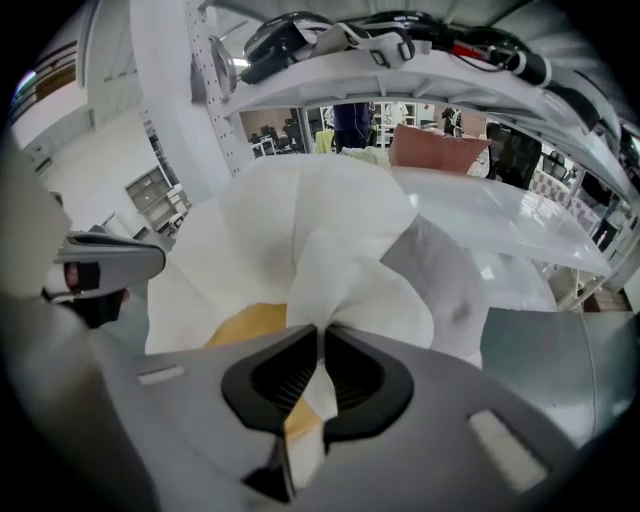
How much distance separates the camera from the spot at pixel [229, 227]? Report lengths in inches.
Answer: approximately 13.8 inches
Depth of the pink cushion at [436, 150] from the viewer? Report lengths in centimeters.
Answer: approximately 60.1 centimeters
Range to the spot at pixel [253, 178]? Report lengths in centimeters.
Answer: approximately 31.3 centimeters
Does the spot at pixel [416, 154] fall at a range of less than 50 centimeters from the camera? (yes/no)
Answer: no
